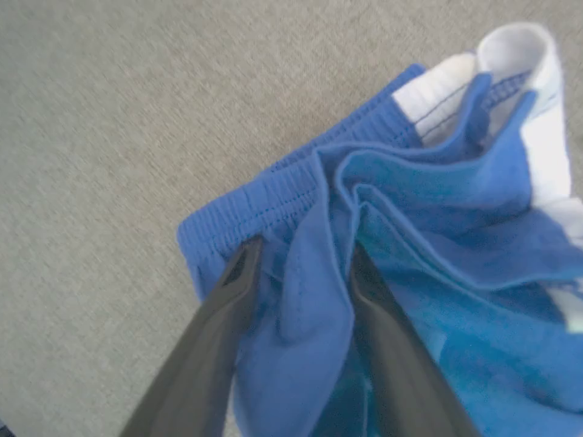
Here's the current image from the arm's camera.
The distance from the camera to the point at 434,43 comes out to 13.9 centimeters.
The distance from the camera to the point at 117,245 comes out to 14.3 centimeters.
The distance from the camera to the point at 20,65 comes out to 14.6 centimeters.
The distance from the camera to the point at 268,59 comes out to 14.0 centimeters.
The distance from the camera to the point at 113,362 comes out to 14.8 centimeters.
The distance from the camera to the point at 333,31 comes out to 14.0 centimeters.
The depth at the point at 34,217 is 14.8 centimeters.
The segment joining the point at 117,245 and the point at 34,217 has a length of 4.8 centimeters.
